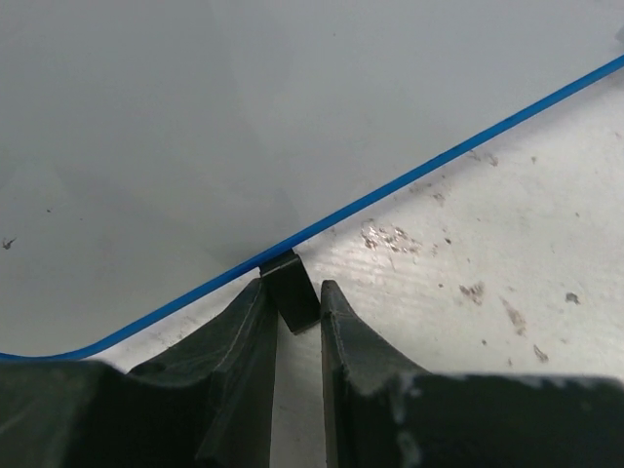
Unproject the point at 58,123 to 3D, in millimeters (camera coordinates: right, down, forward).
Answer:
(-108, -47, 178)

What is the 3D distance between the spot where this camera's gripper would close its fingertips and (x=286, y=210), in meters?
0.030

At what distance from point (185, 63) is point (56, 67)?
6.0cm

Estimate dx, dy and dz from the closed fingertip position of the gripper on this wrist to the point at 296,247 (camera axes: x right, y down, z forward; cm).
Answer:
(0.0, -1.4, 0.9)

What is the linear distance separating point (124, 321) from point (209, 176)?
0.063 metres

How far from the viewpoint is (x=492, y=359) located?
0.142 m

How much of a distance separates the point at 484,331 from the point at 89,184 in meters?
0.161

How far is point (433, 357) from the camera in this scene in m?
0.144

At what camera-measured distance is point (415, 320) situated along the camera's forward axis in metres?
0.148

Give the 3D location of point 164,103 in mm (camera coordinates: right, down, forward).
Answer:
(-61, -54, 174)

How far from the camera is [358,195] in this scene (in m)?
0.159

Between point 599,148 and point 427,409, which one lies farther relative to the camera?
point 599,148

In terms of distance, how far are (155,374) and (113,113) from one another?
14.5 centimetres

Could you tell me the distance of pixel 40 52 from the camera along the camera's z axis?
0.188 m

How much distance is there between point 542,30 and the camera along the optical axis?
0.539 ft

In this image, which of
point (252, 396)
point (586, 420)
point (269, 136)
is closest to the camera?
point (586, 420)

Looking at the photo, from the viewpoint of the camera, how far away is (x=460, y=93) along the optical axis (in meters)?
0.163

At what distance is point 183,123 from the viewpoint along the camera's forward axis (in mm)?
171

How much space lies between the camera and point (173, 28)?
0.600ft

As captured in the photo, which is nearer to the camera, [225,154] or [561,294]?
[561,294]

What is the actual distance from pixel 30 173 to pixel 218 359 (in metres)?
0.148

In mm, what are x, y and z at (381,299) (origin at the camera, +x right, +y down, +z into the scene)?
(25, 23, 151)

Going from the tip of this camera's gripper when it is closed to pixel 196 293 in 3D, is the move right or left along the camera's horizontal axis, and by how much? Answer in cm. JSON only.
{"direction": "left", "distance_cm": 3.8}

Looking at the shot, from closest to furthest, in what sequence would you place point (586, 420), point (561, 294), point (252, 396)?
1. point (586, 420)
2. point (252, 396)
3. point (561, 294)

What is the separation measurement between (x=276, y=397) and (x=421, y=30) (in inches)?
5.95

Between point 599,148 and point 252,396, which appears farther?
point 599,148

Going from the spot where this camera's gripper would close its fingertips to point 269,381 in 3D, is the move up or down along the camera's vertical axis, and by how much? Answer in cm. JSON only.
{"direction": "down", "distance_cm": 2.1}
